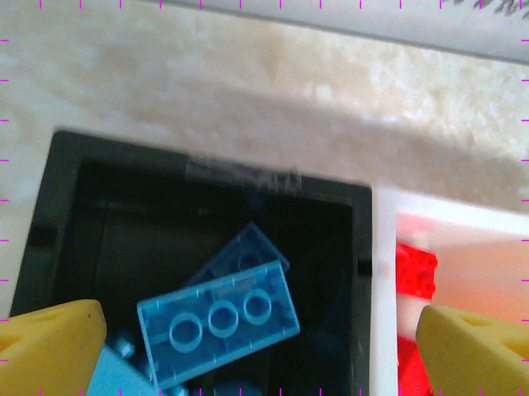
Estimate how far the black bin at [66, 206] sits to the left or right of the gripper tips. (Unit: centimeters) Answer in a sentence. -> The left-right offset of the black bin at [66, 206] with respect to the end effector is 6 cm left.
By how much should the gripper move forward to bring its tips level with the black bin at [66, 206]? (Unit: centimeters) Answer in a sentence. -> The remaining forward travel before the fingers are even with the black bin at [66, 206] is 2 cm.
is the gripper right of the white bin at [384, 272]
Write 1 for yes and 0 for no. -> 0
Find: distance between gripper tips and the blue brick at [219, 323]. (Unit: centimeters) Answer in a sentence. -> The blue brick at [219, 323] is located 5 cm from the end effector's fingertips.
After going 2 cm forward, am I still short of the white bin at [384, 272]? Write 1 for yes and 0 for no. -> 1
